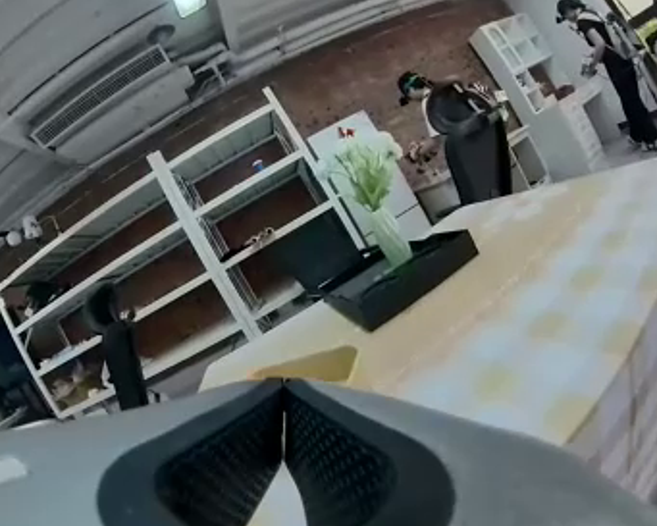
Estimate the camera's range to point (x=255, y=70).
Roughly 231.9 cm from the viewpoint.
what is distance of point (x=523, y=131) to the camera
It's 235.8 cm away.
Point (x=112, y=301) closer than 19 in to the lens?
no
